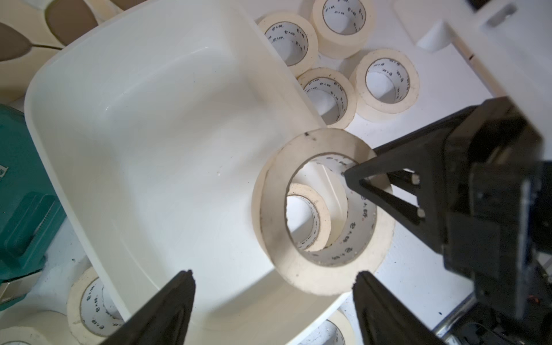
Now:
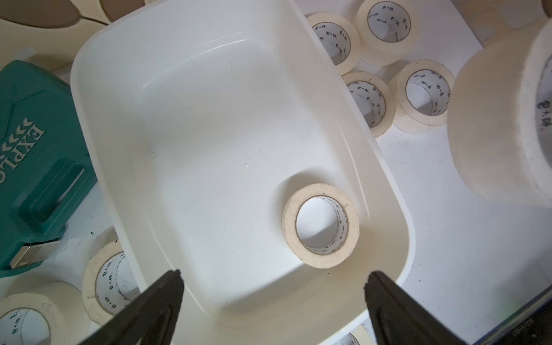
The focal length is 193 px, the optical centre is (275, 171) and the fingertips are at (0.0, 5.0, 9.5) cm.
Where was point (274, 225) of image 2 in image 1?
[249, 228]
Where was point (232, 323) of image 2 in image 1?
[219, 327]
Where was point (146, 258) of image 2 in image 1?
[122, 279]
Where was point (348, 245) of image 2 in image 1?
[321, 239]
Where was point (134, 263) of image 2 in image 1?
[110, 286]
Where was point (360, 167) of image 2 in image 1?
[325, 163]
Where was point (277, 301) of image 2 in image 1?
[260, 301]
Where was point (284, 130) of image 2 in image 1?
[251, 134]
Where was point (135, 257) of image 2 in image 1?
[110, 281]
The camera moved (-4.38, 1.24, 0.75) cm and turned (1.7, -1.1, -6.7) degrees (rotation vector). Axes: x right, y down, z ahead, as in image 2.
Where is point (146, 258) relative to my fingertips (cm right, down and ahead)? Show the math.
In image 1: (122, 279)
Lens distortion: small
Corrected for the turn = (122, 279) rotated by (-1.7, 1.1, 6.7) degrees = (114, 266)
Parallax in x = 114 − 146 = -32 px
Pixels from centre = 114 − 275 = -161 px
Depth = (focal length × move right − pixels from centre × move ahead) ÷ parallax = (193 × (-4.38) − (-161) × 0.75) ÷ (-32) = (-845.34 − (-120.75)) ÷ (-32) = -724.59 ÷ (-32) = 22.6 cm
Right of the camera ≈ -15.1 cm
Down from the camera ≈ 9.5 cm
Offset = (right, down, depth) − fingertips = (-15.1, 9.5, 22.6) − (0.0, 5.0, 9.5) = (-15.1, 4.5, 13.1) cm
Would closing now pinch that exact spot? no
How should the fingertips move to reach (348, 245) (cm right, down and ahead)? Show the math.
In image 1: (321, 239)
Lens distortion: small
Corrected for the turn = (321, 239) rotated by (-1.7, 1.1, 6.7) degrees = (317, 251)
Parallax in x = 317 − 348 = -31 px
Pixels from centre = 317 − 275 = 42 px
Depth = (focal length × move right − pixels from centre × move ahead) ÷ parallax = (193 × (-4.38) − 42 × 0.75) ÷ (-31) = (-845.34 − 31.5) ÷ (-31) = -876.84 ÷ (-31) = 28.3 cm
Right of the camera ≈ 10.8 cm
Down from the camera ≈ 10.2 cm
Offset = (right, down, depth) − fingertips = (10.8, 10.2, 28.3) − (0.0, 5.0, 9.5) = (10.8, 5.2, 18.8) cm
Would closing now pinch that exact spot? no
